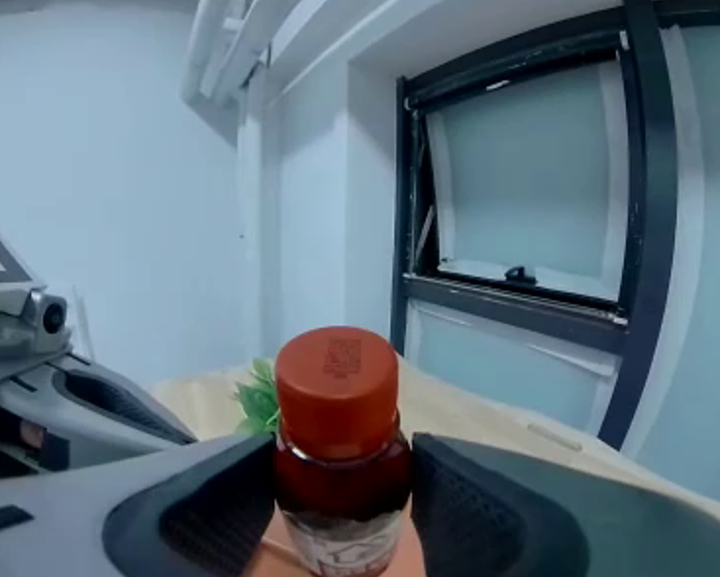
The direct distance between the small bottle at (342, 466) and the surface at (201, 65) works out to 185.9 cm.
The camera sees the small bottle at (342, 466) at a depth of 7.4 cm.
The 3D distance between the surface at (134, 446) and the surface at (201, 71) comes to 187.8 cm.
